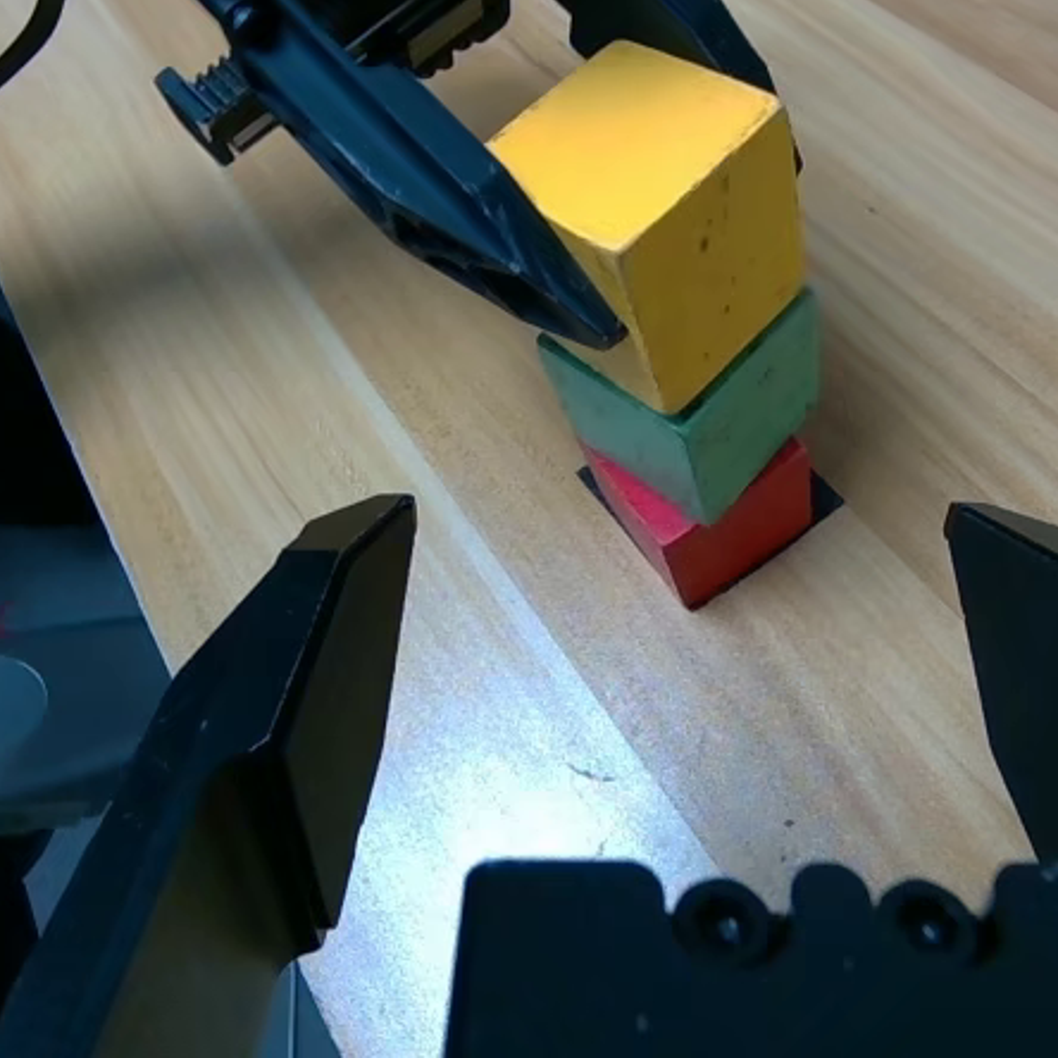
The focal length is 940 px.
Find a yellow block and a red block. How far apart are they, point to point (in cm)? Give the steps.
Yellow block: pixel (654, 158), depth ~ 15.1 cm
Red block: pixel (701, 558), depth ~ 22.0 cm
Difference in the image plane ~ 7.1 cm
Depth difference = 22.0 - 15.1 = 6.9 cm
Distance = sqrt(difference in the image plane**2 + depth difference**2) = sqrt(7.1**2 + 6.9**2) = 9.9 cm
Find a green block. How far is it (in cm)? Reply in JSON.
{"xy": [696, 456], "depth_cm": 18.5}
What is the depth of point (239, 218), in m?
0.347
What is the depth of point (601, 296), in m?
0.154
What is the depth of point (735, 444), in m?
0.194
